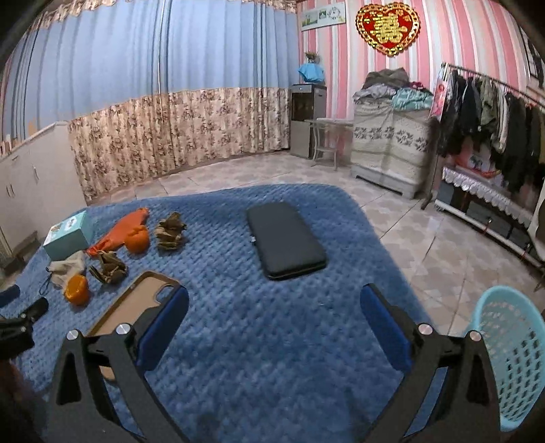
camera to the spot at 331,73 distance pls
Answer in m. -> 2.16 meters
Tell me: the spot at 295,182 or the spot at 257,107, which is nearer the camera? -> the spot at 295,182
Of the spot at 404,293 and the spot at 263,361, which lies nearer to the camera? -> the spot at 263,361
